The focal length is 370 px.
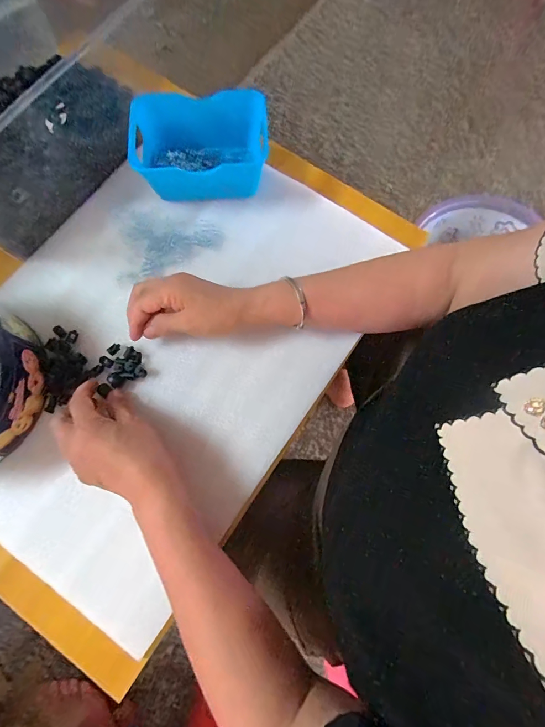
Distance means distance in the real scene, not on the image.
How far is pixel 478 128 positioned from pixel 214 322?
1117mm

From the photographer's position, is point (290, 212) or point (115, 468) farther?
point (290, 212)

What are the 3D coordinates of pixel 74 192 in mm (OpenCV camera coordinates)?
(-240, -207, 448)

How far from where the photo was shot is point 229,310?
14.91 inches

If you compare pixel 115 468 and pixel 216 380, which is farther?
pixel 216 380

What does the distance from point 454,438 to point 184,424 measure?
273 mm

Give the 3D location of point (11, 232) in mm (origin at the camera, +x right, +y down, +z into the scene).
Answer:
(-299, -150, 425)

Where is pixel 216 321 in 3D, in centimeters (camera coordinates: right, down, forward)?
(-5.8, -4.3, 38.0)

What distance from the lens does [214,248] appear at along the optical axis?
1.491 feet

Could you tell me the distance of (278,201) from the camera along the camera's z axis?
47.1 cm

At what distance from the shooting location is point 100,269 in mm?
442

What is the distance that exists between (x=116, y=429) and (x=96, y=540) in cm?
14.4

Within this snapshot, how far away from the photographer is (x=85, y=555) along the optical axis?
376mm

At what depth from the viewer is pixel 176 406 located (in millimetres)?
402

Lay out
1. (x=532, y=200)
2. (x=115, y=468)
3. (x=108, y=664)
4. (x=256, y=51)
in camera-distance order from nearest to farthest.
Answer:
1. (x=115, y=468)
2. (x=108, y=664)
3. (x=256, y=51)
4. (x=532, y=200)

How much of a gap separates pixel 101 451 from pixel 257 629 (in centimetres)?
19.6

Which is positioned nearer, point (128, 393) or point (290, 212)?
point (128, 393)

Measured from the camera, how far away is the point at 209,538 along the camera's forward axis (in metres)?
0.337

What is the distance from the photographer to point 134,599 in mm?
372

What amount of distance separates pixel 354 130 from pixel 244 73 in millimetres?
348

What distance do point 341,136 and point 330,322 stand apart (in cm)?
97.2

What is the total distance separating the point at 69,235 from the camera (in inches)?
17.89

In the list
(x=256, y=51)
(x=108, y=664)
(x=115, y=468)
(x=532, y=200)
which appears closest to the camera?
(x=115, y=468)
